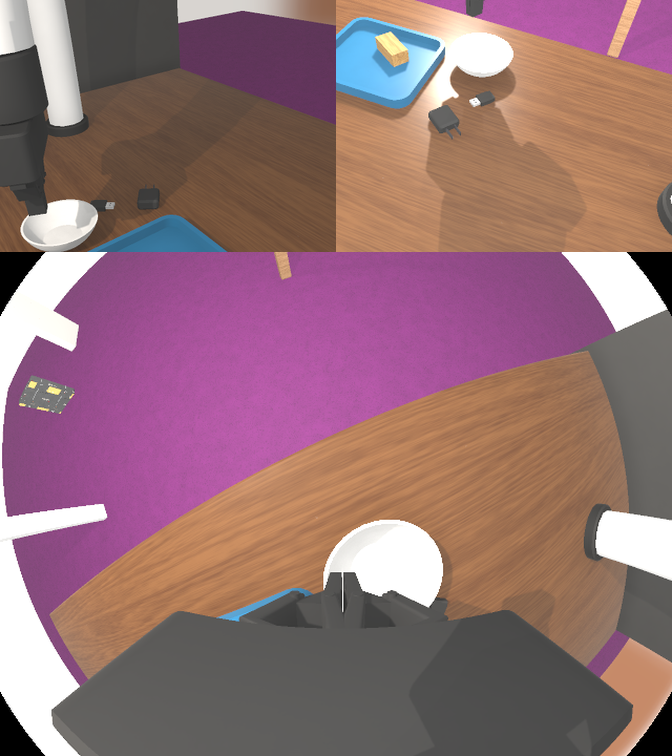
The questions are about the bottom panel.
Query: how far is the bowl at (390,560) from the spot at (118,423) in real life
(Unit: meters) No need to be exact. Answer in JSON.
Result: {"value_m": 1.66}
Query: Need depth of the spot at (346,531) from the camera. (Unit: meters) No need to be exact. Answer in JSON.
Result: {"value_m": 0.21}
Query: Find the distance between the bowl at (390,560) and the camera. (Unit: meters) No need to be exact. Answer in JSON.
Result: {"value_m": 0.21}
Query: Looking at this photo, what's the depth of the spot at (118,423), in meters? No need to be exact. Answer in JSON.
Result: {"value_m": 0.98}
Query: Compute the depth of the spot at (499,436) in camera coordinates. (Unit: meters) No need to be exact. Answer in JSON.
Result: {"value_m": 0.20}
